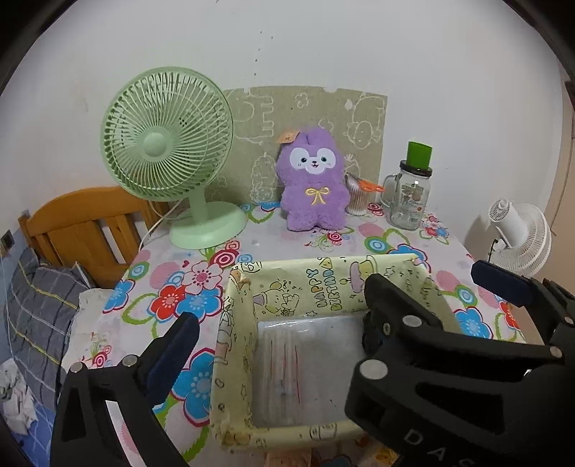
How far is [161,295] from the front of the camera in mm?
304

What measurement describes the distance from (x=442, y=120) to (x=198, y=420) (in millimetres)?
776

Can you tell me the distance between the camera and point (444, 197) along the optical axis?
1.818 ft

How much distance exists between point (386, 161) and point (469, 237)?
1.684 ft

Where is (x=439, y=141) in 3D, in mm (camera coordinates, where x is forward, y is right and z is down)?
(451, 415, -304)

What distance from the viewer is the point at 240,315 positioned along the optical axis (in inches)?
7.49

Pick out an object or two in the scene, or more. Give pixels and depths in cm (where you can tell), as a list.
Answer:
- cotton-swab holder [358,203]: 47.2 cm
- white fan [521,237]
- glass jar [408,198]
- green desk fan [165,144]: 23.8 cm
- wooden headboard [83,223]
- purple plush bunny [313,187]: 40.3 cm

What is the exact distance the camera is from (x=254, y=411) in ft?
0.572

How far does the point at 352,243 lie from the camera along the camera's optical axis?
15.90 inches

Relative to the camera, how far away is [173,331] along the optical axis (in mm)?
89

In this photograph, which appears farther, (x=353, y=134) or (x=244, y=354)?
(x=353, y=134)

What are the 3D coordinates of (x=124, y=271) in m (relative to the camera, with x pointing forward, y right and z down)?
(0.620, -0.583, 0.072)

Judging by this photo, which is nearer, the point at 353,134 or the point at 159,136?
the point at 159,136

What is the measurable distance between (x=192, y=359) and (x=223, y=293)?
0.113 metres

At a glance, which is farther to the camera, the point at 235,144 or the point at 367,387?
the point at 235,144

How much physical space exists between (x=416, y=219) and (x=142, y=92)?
0.544 meters

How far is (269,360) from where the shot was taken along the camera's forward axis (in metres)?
0.219

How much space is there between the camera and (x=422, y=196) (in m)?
0.391
